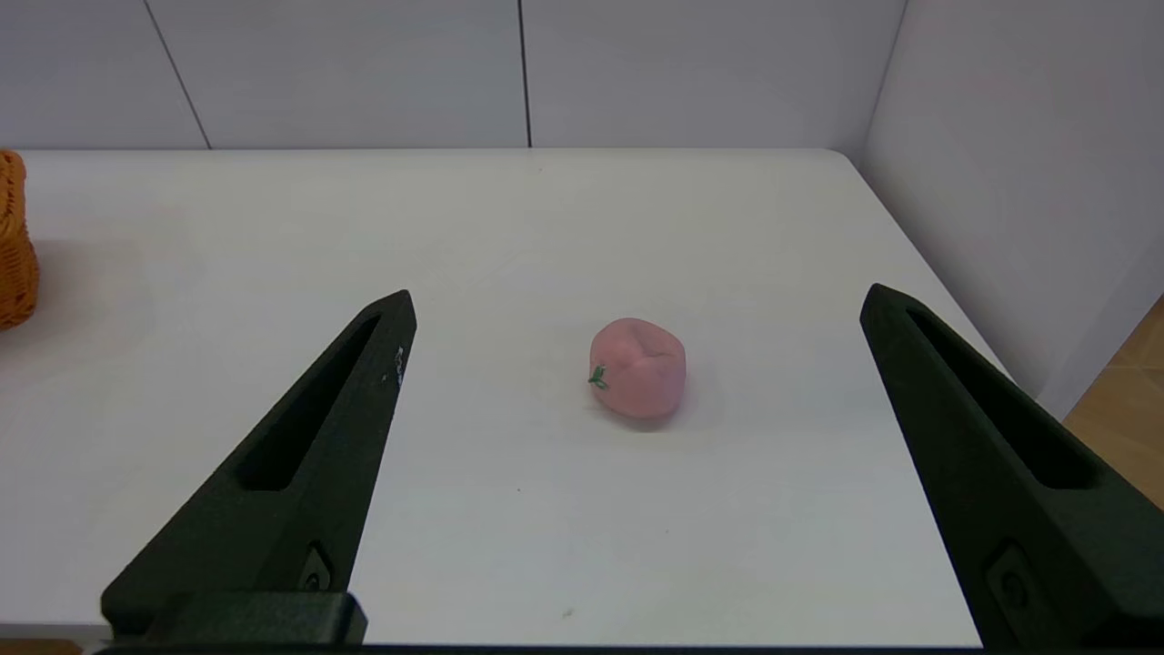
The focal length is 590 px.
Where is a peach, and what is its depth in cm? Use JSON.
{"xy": [637, 368], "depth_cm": 30.7}
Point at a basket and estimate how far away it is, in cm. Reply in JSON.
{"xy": [14, 240], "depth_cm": 40.0}
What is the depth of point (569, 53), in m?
0.599
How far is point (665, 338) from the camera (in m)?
0.329
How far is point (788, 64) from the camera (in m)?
0.598
